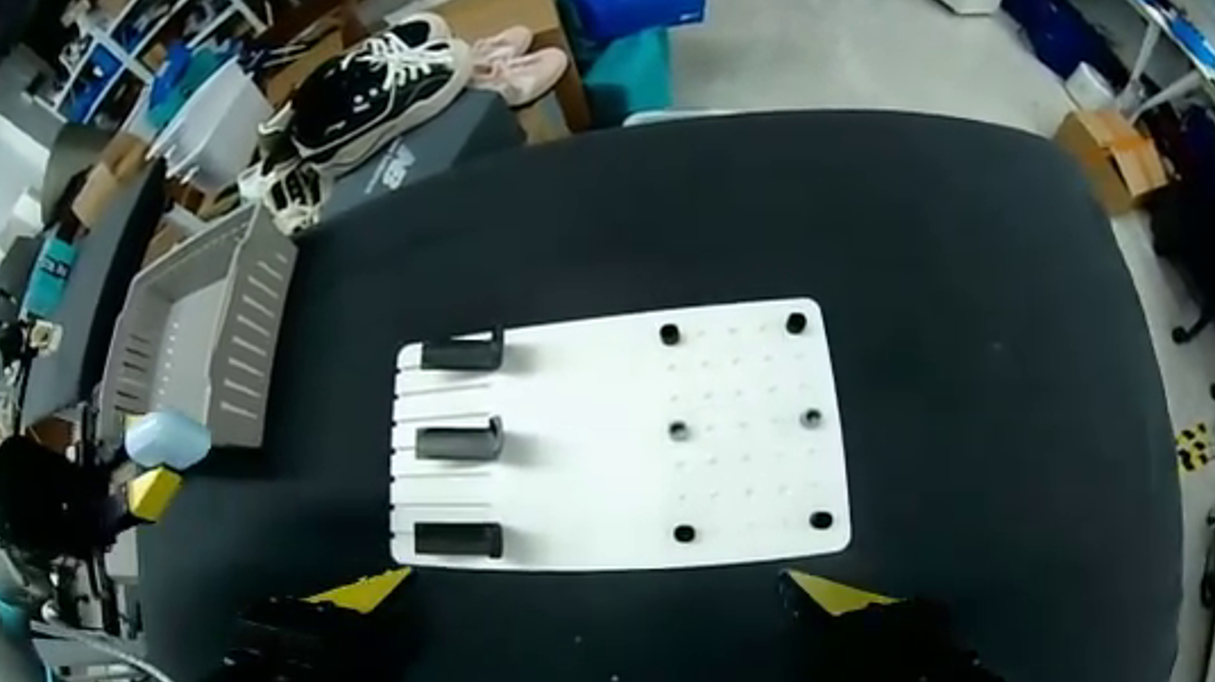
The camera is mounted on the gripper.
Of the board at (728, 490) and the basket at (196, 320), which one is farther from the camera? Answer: basket
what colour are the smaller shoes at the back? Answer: light pink
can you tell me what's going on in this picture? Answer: a pair of yellow-tipped gripper fingers is by a dark table holding a white board with black pieces on it, with a plastic basket, shoes and boxes around it in a cluttered room.
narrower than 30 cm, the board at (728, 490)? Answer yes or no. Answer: Yes.
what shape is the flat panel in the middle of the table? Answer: it's a rectangle with rounded corners.
